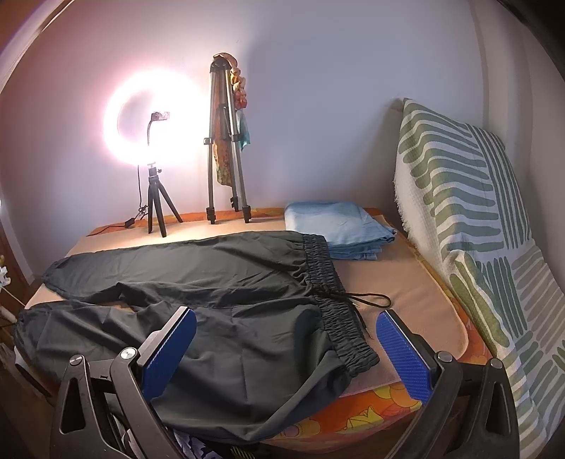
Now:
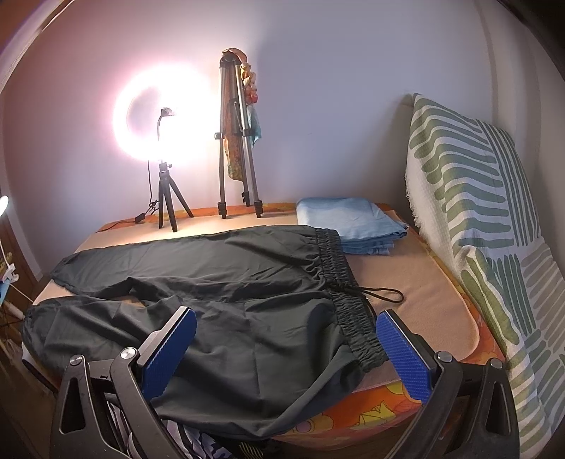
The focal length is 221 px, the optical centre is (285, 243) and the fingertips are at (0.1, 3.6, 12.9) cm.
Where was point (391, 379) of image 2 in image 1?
[378, 383]
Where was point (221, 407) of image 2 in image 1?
[210, 411]
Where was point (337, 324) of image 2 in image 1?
[323, 330]
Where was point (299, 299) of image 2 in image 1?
[286, 305]
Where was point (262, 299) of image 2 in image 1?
[249, 305]
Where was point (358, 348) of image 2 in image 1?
[345, 353]
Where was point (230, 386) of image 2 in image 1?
[218, 391]
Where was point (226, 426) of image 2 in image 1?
[214, 430]
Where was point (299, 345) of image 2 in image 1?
[286, 350]
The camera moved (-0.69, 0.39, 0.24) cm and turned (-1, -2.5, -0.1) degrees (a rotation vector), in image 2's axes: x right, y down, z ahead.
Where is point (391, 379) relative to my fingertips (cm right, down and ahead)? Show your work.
Same point in image 1: (378, 383)
Lens distortion: too large to triangulate
Depth ≈ 24.8 cm
Right of the camera ≈ 15.4 cm
Down from the camera ≈ 19.6 cm
From the fingertips = (right, down, depth) - fingertips = (15.4, 19.6, 24.8) - (0.1, 3.6, 12.9) = (15.3, 16.0, 11.9) cm
If I closed now, would that point be between the fingertips? no
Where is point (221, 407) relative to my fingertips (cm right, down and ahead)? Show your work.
Same point in image 1: (210, 411)
Lens distortion: too large to triangulate
Depth ≈ 22.2 cm
Right of the camera ≈ -8.3 cm
Down from the camera ≈ 21.5 cm
From the fingertips = (right, down, depth) - fingertips = (-8.3, 21.5, 22.2) - (0.1, 3.6, 12.9) = (-8.4, 17.9, 9.3) cm
If I closed now, would that point be between the fingertips? no
